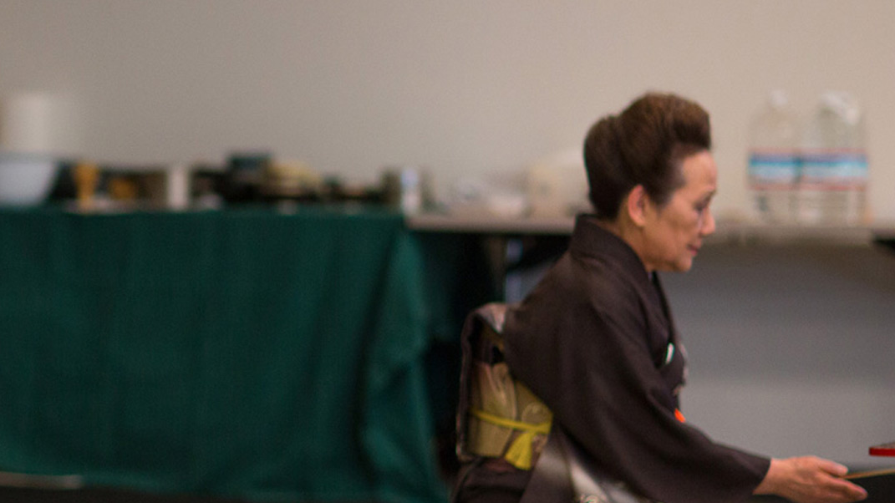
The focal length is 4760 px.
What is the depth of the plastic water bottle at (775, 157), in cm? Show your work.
Edge pixels: (773, 90), (773, 223)
Physical span ≈ 30.6 cm
Span in the image = 223 - 90 = 133 px
Depth = focal length · physical span / span in the image = 4760 · 30.6 / 133 = 1095.2 cm
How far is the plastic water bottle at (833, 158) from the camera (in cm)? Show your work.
Edge pixels: (835, 91), (832, 225)
Physical span ≈ 30.7 cm
Span in the image = √((835 - 832)² + (225 - 91)²) = 134 px
Depth = focal length · physical span / span in the image = 4760 · 30.7 / 134 = 1090.5 cm
